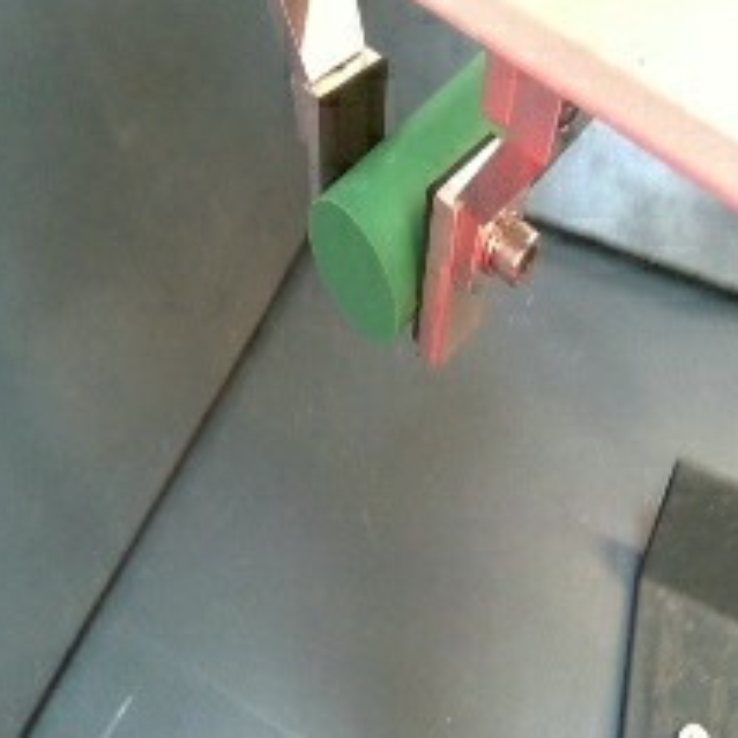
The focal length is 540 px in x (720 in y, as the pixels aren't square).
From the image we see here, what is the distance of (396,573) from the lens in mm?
236

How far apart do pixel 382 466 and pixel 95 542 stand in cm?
12.9

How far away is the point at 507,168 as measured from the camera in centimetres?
10.9

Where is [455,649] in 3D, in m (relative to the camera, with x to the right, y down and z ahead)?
(0.036, 0.087, 0.222)

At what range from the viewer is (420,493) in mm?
254

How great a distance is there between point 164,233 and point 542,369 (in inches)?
7.81

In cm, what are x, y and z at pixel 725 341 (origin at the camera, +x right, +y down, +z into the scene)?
(19.6, -1.1, 29.9)

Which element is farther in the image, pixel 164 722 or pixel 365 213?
pixel 164 722

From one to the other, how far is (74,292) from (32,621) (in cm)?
10.1

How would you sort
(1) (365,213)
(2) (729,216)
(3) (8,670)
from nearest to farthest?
(1) (365,213)
(3) (8,670)
(2) (729,216)

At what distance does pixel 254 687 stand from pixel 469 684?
86 mm

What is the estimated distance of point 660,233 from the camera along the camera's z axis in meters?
0.31

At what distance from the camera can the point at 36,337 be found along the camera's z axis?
21.5cm

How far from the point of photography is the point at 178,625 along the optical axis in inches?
8.83

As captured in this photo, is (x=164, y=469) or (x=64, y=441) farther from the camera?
(x=164, y=469)

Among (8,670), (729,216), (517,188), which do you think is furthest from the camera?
(729,216)

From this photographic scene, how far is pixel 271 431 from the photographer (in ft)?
0.88

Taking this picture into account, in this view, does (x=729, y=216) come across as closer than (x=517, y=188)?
No

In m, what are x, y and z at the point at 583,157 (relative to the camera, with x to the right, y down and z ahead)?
(0.125, -0.092, 0.320)

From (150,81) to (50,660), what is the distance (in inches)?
7.84

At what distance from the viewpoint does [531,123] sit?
95mm

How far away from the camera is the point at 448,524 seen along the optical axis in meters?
0.25

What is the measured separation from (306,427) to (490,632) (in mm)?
111
